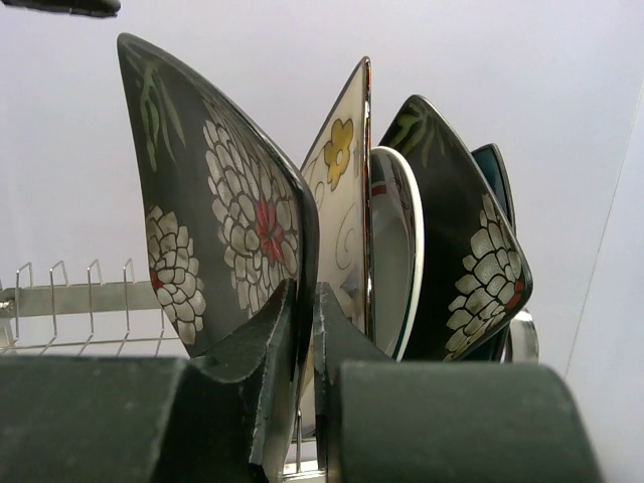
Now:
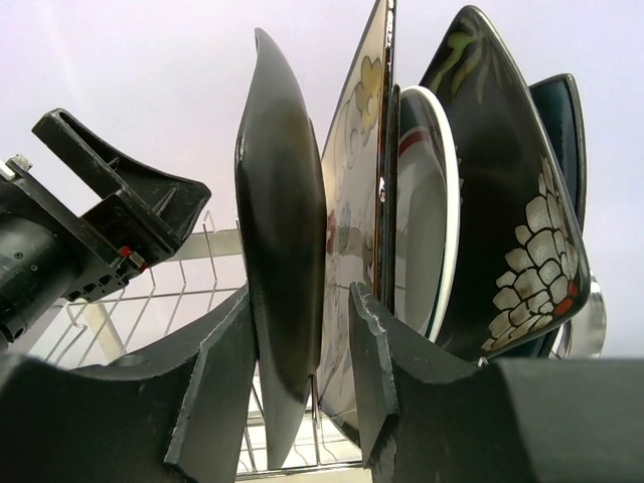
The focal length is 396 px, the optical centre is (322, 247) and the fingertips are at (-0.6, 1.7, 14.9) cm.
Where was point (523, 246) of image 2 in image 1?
[470, 271]
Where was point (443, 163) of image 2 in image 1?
[409, 207]
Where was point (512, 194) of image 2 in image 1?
[458, 234]
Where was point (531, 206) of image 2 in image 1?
[475, 238]
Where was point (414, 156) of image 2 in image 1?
[376, 205]
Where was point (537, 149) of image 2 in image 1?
[478, 190]
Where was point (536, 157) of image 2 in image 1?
[477, 198]
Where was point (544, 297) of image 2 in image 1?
[494, 305]
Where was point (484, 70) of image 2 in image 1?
[429, 142]
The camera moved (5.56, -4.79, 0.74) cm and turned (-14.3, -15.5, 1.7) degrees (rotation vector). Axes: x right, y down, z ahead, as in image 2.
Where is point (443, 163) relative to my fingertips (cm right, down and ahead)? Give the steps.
Match in image 1: (409, 207)
Lens distortion: small
Without the rotation = (409, 207) rotated by (14.3, 15.5, -1.7) degrees = (539, 86)
Shift in x = 539 - 443 = 96 px
Pixels from centre = 539 - 322 = 217 px
Depth = (focal length · move right - pixels from centre · move ahead) / shift = (396 · 5.56 - 217 · 0.74) / 96 = (2201.76 - 160.58) / 96 = 2041.18 / 96 = 21.3 cm
Right of the camera = (x - centre x) · depth / focal length = (443 - 322) · 21.3 / 396 = 6.5 cm
Down from the camera = (y - centre y) · depth / focal length = (163 - 247) · 21.3 / 396 = -4.5 cm
From the fingertips = (right, down, depth) - fingertips = (6.5, -4.5, 21.3) - (-0.6, 1.7, 14.9) = (7.1, -6.2, 6.4) cm
If I closed now, would that point be between the fingertips? no
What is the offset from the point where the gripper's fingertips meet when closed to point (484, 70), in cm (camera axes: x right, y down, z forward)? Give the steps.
Match in image 1: (429, 142)
Lens distortion: small
Without the rotation = (429, 142) rotated by (14.3, 15.5, -1.7) degrees = (573, -3)
Shift in x = 573 - 484 = 89 px
Pixels from centre = 573 - 322 = 251 px
Depth = (focal length · move right - pixels from centre · move ahead) / shift = (396 · 5.56 - 251 · 0.74) / 89 = (2201.76 - 185.74) / 89 = 2016.02 / 89 = 22.7 cm
Right of the camera ≈ 9.4 cm
Down from the camera ≈ -10.2 cm
From the fingertips = (right, down, depth) - fingertips = (9.4, -10.2, 22.7) - (-0.6, 1.7, 14.9) = (10.0, -11.9, 7.8) cm
If I closed now, would that point be between the fingertips? no
